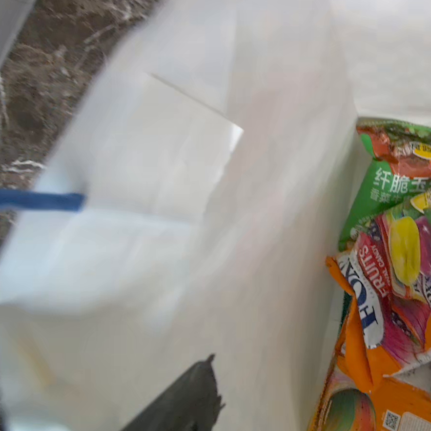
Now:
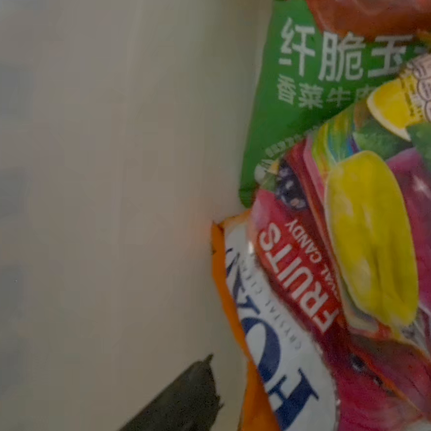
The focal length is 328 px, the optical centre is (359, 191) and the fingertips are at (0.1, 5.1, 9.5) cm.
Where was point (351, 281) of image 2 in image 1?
[396, 266]
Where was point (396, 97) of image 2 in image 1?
[421, 199]
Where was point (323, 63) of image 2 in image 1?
[392, 185]
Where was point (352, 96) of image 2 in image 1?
[402, 199]
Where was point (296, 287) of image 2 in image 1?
[372, 275]
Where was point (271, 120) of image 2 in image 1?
[364, 207]
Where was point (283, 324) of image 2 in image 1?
[367, 286]
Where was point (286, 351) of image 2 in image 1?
[368, 296]
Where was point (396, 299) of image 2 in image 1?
[412, 270]
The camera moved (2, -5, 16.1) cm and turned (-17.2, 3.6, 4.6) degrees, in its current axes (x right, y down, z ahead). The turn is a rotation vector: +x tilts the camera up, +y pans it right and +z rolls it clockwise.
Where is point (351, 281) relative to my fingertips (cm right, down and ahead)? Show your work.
Same point in image 1: (396, 266)
Lens distortion: small
Without the rotation = (396, 266) rotated by (17.2, -3.6, -4.6) degrees = (376, 164)
Parallax in y = 164 − 281 = -117 px
Pixels from centre = 164 − 191 = -27 px
Depth = (focal length × move down − pixels from centre × move ahead) / parallax = (328 × (-5) − (-27) × 16.1) / (-117) = (-1640 − (-434.7)) / (-117) = -1205.3 / (-117) = 10.3 cm
Right of the camera ≈ -0.2 cm
Down from the camera ≈ 2.6 cm
Offset = (right, down, depth) − fingertips = (-0.2, 2.6, 10.3) − (0.1, 5.1, 9.5) = (-0.3, -2.5, 0.8) cm
Would closing now pinch that exact spot? no
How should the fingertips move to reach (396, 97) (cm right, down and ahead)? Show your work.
Same point in image 1: (421, 199)
Lens distortion: small
Without the rotation = (421, 199) rotated by (17.2, -3.6, -4.6) degrees = (398, 94)
Parallax in y = 94 − 97 = -3 px, too small to triangulate
Depth ≈ 10.2 cm
Right of the camera ≈ 1.2 cm
Down from the camera ≈ -2.7 cm
Offset = (right, down, depth) − fingertips = (1.2, -2.7, 10.2) − (0.1, 5.1, 9.5) = (1.1, -7.8, 0.7) cm
Would closing now pinch that exact spot? no
